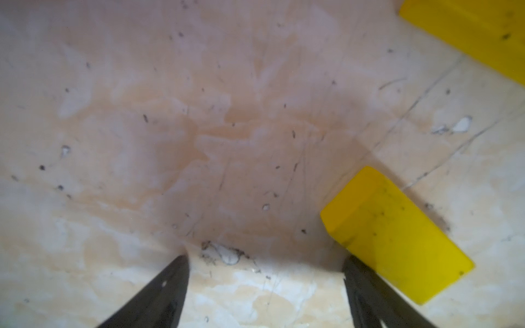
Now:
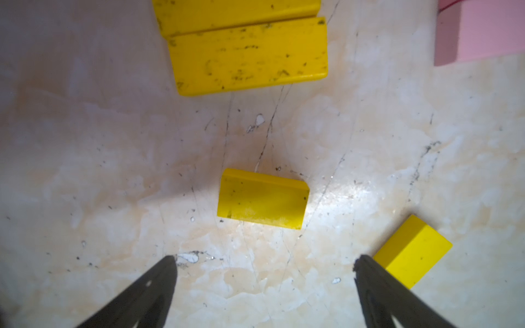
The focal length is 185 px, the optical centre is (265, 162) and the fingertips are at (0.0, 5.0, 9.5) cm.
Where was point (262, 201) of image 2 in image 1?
[404, 248]
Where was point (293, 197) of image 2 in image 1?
[448, 264]
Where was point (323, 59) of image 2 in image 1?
out of view
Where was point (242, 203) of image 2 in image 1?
[378, 236]
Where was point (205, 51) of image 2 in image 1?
out of view
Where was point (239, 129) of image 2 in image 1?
[425, 120]
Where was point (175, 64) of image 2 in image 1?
out of view
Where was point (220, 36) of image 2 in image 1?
out of view
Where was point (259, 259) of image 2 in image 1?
[316, 300]
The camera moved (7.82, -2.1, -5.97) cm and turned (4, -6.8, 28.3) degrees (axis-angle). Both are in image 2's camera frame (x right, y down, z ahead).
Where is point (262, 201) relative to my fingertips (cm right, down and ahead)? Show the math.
In image 1: (404, 248)
Lens distortion: small
Without the rotation = (404, 248) rotated by (-4, 6.8, -28.3) degrees = (478, 181)
Shift in x = 478 - 262 = 216 px
Pixels from centre = 478 - 265 = 213 px
Depth = (focal length · move right - pixels from centre · move ahead) / shift = (185 · 7.82 - 213 · (-5.97)) / 216 = (1446.7 - (-1271.61)) / 216 = 2718.31 / 216 = 12.6 cm
Right of the camera ≈ -0.2 cm
Down from the camera ≈ 2.5 cm
Offset = (right, down, depth) - fingertips = (-0.2, 2.5, 12.6) - (0.0, 5.0, 9.5) = (-0.2, -2.5, 3.1) cm
Between the fingers? no
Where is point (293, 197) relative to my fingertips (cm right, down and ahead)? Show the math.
In image 1: (448, 264)
Lens distortion: small
Without the rotation = (448, 264) rotated by (-4, 6.8, -28.3) degrees = (540, 173)
Shift in x = 540 - 293 = 247 px
Pixels from centre = 540 - 265 = 275 px
Depth = (focal length · move right - pixels from centre · move ahead) / shift = (185 · 7.82 - 275 · (-5.97)) / 247 = (1446.7 - (-1641.75)) / 247 = 3088.45 / 247 = 12.5 cm
Right of the camera ≈ 1.9 cm
Down from the camera ≈ 2.2 cm
Offset = (right, down, depth) - fingertips = (1.9, 2.2, 12.5) - (0.0, 5.0, 9.5) = (1.9, -2.8, 3.0) cm
Between the fingers? no
